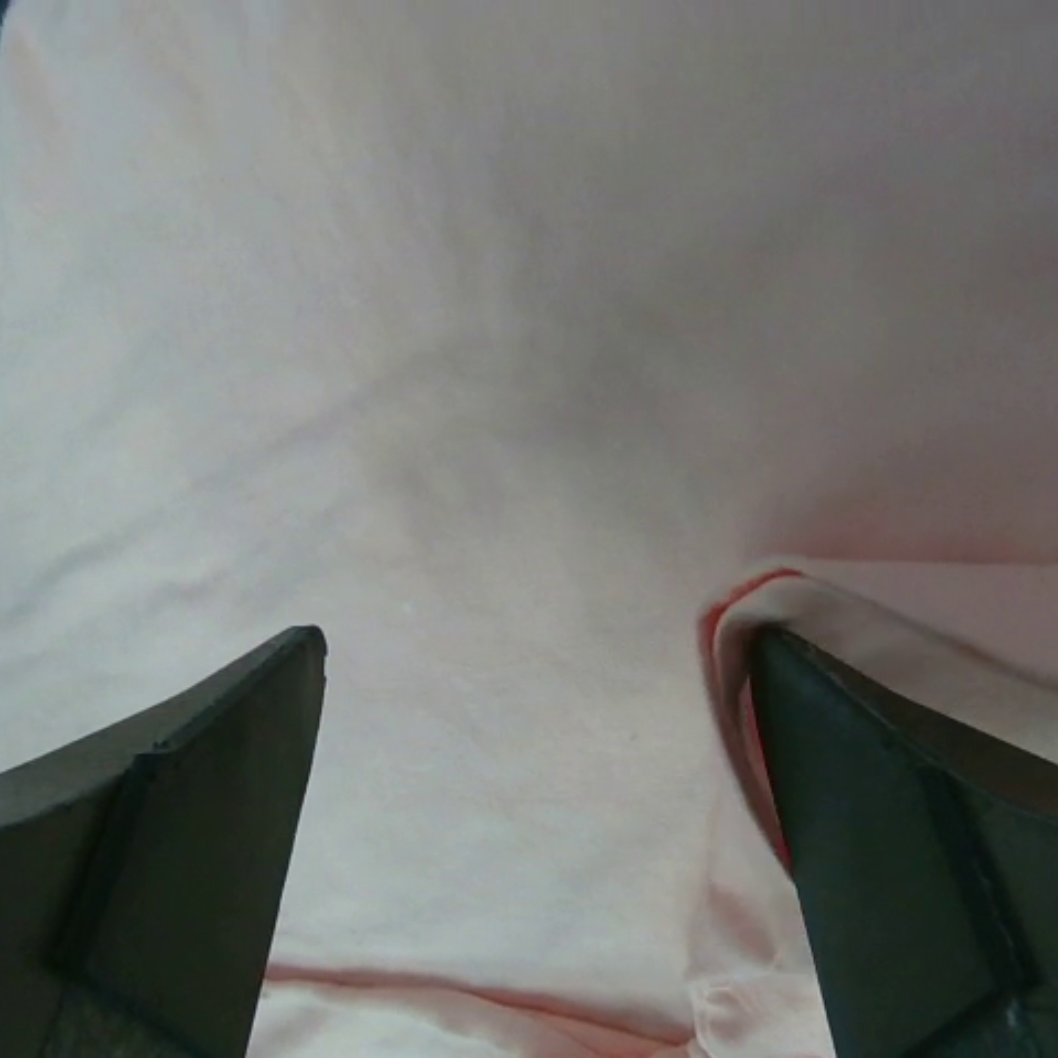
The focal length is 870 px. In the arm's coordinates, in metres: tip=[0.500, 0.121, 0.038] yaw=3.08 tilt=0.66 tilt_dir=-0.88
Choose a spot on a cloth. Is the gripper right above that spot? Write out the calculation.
Cloth: at (439, 331)
Where the gripper would land: (593, 594)
Offset right in the picture: about -0.031 m
Offset up in the picture: about 0.049 m
Picture right, in the arm's axes = (cos(yaw), sin(yaw)) = (cos(3.08), sin(3.08)) = (-0.998, 0.062)
Picture up, in the arm's axes = (-sin(yaw), cos(yaw)) = (-0.062, -0.998)
Move = offset right * picture right + offset up * picture up = -0.031 * (-0.998, 0.062) + 0.049 * (-0.062, -0.998) = (0.028, -0.051) m
Goal = tip + move = (0.500, 0.121) + (0.028, -0.051) = (0.528, 0.070) m
Distance to move = sqrt(0.028^2 + (-0.051)^2) = 0.058 m
Lined up (within 0.02 m)? 0.058 >= 0.02, so no
